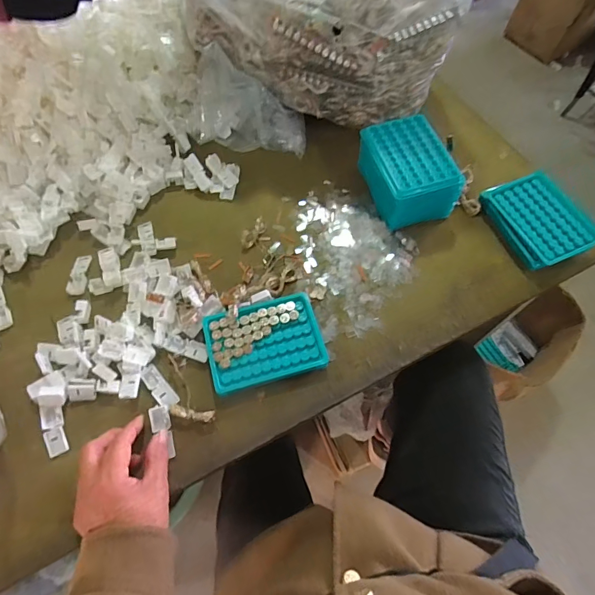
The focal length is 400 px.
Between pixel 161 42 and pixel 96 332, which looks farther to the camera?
pixel 161 42

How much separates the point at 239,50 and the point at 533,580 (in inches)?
25.93

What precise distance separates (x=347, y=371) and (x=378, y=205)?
9.55 inches

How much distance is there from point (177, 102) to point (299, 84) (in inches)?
8.31

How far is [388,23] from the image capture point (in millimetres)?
479

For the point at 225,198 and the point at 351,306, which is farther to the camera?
the point at 225,198

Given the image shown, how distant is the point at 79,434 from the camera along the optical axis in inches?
16.98

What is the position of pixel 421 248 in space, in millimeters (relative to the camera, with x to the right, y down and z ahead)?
(169, -67, 549)

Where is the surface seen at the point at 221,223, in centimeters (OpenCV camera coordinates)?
(-10.7, -10.4, 56.6)

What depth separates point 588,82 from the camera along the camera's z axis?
1.456m

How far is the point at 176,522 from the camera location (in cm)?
91.4

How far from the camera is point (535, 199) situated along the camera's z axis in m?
0.548

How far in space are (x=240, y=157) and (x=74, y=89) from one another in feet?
0.760

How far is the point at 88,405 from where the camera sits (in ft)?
1.459

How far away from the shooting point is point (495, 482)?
1.572 feet

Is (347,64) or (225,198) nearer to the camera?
(347,64)

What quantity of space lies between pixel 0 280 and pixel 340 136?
507mm

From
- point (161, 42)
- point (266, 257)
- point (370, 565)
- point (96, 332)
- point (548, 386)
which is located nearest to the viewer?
point (370, 565)

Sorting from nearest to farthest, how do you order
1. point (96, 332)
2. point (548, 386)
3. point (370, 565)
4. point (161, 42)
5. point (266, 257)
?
point (370, 565) → point (96, 332) → point (266, 257) → point (161, 42) → point (548, 386)

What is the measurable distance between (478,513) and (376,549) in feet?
0.500

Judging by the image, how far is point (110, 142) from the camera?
0.557 m

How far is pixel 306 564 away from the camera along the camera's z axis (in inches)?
15.83

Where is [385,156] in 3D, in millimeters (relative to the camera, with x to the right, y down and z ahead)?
(113, -181, 518)
